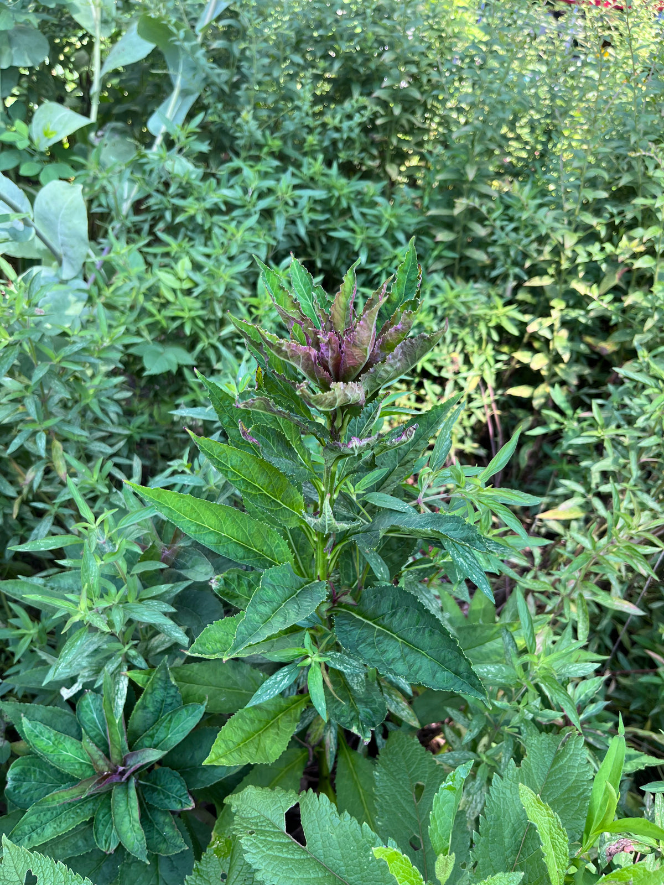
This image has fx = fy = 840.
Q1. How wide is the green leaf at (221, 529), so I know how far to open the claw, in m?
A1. Just about 0.039 meters.

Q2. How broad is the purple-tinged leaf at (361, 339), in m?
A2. I'd say 0.021 meters.

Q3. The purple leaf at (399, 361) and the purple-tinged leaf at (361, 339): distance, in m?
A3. Straight line: 0.032 meters.

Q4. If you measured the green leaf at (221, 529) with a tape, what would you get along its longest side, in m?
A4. Roughly 0.152 meters.

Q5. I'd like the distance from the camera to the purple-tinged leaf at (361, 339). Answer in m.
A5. Looks like 0.602 meters.

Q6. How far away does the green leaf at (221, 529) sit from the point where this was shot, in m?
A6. Approximately 0.709 meters.

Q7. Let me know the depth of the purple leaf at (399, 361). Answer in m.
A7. Depth: 0.602 meters.

